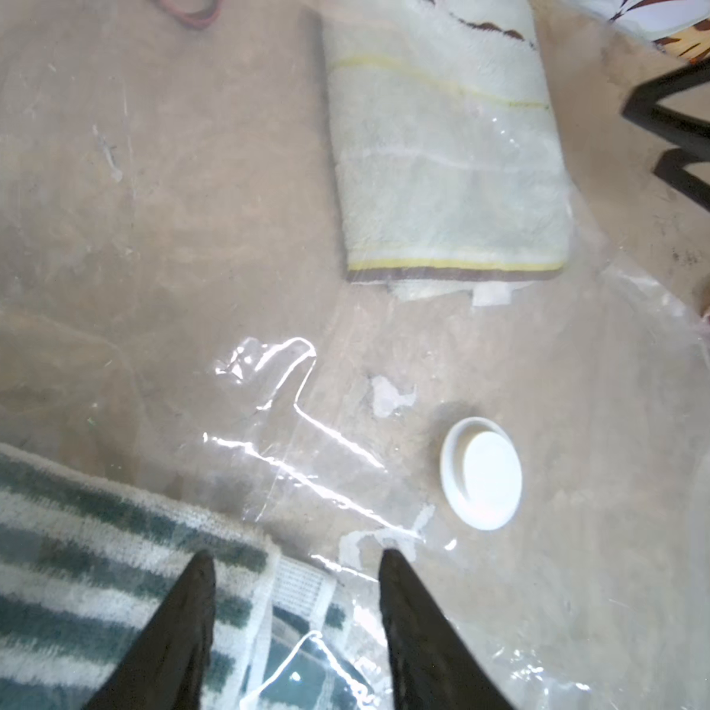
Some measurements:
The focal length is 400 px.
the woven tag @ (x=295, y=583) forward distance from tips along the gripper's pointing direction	1.6 in
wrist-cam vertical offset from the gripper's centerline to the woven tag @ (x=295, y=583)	2.5 in down
